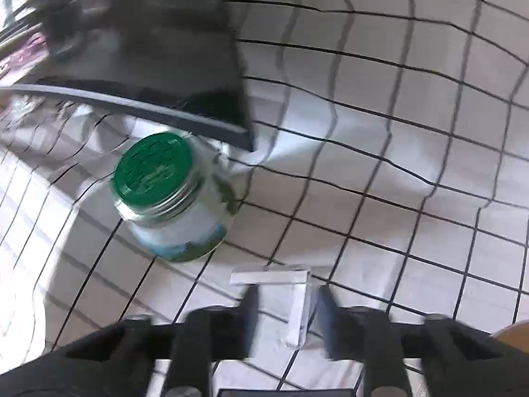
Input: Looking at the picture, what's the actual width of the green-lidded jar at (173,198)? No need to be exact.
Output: Looks like 7 centimeters.
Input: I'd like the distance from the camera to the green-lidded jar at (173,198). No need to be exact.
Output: Its depth is about 22 centimeters.
